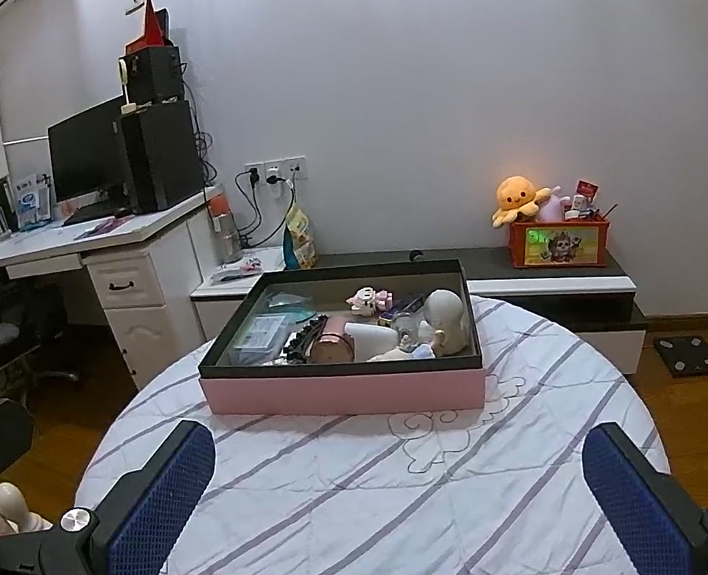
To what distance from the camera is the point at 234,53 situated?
58.13 inches

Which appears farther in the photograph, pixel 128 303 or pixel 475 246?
pixel 475 246

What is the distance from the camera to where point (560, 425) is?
35.1 cm

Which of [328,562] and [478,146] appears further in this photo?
[478,146]

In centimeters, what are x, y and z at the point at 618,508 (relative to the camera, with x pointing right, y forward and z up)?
(6.0, 7.9, -5.1)

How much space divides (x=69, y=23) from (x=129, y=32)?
72.3cm

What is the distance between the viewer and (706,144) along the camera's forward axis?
122.7 centimetres

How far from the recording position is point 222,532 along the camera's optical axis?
0.985 ft

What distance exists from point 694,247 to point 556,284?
79.2cm

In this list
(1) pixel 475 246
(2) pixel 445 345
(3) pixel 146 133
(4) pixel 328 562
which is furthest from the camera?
(1) pixel 475 246

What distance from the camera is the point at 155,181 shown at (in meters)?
1.39

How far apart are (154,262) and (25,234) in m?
1.13

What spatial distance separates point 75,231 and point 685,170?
2376 mm

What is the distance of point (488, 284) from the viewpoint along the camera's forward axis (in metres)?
1.31

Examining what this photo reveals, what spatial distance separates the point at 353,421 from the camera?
1.342 feet

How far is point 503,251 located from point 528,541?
4.534 feet

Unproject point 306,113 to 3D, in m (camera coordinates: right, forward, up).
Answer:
(-0.183, 1.532, 0.638)

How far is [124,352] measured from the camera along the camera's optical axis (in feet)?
4.81

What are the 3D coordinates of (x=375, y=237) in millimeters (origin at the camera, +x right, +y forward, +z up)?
(79, 1678, 189)

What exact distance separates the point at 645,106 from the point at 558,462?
151.4 centimetres

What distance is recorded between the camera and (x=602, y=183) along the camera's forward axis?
1.41 m

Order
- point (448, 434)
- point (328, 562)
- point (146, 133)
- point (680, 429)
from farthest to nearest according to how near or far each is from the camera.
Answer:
point (146, 133)
point (680, 429)
point (448, 434)
point (328, 562)

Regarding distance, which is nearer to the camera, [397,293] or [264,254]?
[397,293]
